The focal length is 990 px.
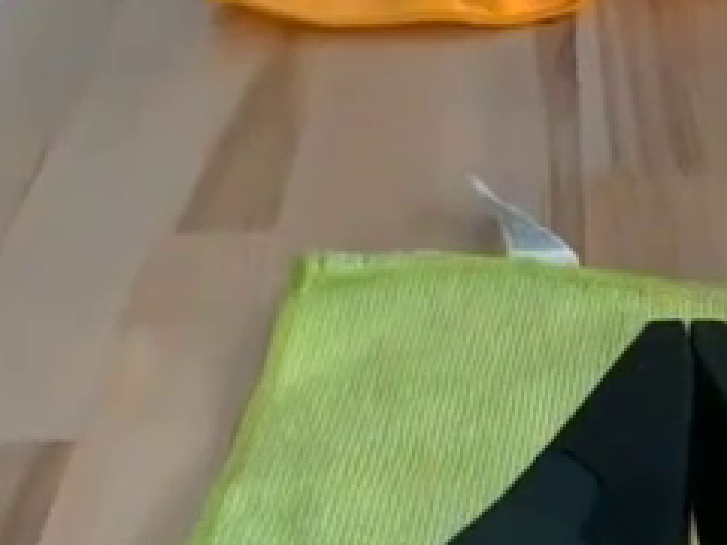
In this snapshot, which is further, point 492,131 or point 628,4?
point 628,4

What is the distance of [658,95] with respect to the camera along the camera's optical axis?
32.5 cm

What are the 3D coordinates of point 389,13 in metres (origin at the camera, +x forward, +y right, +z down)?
(0.369, 0.010, -0.096)

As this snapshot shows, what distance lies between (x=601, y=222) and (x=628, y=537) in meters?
0.241

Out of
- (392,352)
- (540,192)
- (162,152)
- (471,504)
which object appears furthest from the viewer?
(162,152)

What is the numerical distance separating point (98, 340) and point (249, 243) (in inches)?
1.93

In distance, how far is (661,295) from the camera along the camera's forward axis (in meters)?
0.269

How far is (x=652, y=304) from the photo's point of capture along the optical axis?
26.8 cm

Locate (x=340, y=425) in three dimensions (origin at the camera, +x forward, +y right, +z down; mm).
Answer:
(263, -4, 39)

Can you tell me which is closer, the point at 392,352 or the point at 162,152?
the point at 392,352

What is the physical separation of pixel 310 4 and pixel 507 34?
75 millimetres

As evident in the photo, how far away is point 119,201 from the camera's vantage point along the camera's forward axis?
33.3 centimetres

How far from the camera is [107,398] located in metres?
0.282

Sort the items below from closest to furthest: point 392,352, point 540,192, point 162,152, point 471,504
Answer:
point 471,504 < point 392,352 < point 540,192 < point 162,152

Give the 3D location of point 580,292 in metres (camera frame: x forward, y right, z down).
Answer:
(0.276, 0.061, 0.006)

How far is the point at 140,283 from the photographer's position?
1.008 ft

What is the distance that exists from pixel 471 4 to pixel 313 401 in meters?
0.172

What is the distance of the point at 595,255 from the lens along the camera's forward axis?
0.284 meters

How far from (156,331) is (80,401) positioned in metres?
0.026

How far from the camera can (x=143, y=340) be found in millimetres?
293

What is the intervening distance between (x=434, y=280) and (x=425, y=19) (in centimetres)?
12.4

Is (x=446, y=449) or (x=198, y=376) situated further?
(x=198, y=376)

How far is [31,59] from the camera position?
1.284 ft
